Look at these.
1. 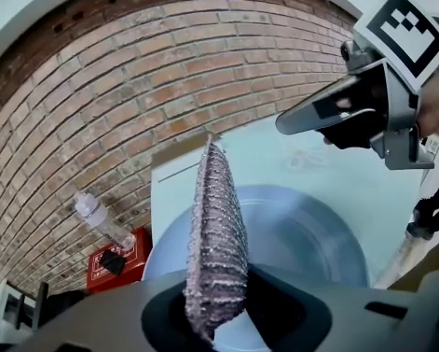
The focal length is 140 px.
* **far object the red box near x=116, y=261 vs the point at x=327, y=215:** The red box near x=116, y=261
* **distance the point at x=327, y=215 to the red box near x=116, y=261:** 69cm
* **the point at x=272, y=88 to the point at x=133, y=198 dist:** 77cm
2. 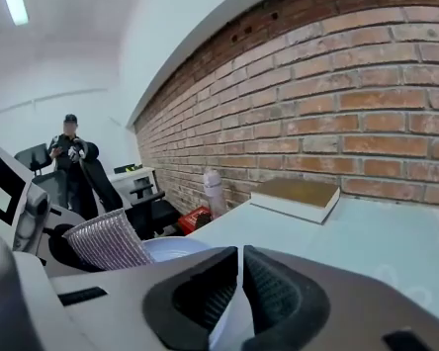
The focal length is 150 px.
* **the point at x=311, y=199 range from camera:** 31cm
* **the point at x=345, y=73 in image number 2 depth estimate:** 26cm
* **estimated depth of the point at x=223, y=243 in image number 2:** 30cm
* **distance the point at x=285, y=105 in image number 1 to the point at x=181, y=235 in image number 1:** 75cm
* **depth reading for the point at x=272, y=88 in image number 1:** 59cm
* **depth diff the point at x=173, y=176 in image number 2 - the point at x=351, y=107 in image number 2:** 103cm
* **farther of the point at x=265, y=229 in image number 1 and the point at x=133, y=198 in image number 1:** The point at x=133, y=198 in image number 1
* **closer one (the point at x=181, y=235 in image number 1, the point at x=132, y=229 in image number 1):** The point at x=181, y=235 in image number 1
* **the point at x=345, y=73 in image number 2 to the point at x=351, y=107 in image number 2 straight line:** 10cm
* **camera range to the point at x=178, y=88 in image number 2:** 91cm
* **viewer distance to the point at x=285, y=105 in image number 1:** 65cm
